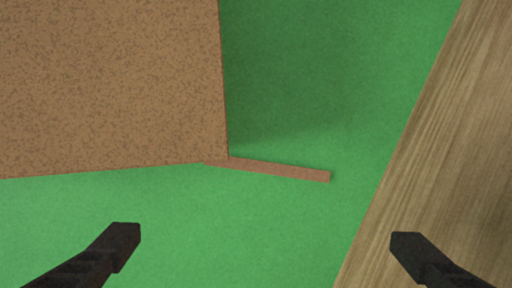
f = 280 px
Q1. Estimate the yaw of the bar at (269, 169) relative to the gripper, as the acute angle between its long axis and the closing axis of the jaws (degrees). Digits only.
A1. 8

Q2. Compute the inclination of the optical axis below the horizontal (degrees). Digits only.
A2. 79

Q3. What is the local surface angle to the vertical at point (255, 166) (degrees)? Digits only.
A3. 90

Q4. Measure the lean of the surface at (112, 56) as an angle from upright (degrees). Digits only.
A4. 90

